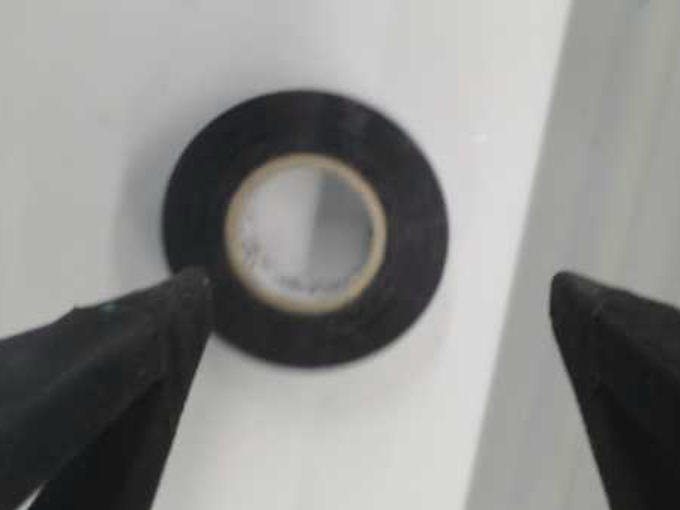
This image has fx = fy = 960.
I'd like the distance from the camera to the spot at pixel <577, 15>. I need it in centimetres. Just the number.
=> 22.9
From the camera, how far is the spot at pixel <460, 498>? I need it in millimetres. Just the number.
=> 252
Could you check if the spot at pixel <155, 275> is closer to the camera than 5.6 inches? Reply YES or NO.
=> NO
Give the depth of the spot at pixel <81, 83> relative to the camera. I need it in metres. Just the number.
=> 0.238
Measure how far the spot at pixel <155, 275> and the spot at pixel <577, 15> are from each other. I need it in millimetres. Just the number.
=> 123
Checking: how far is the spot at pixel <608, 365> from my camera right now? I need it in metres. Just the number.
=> 0.139
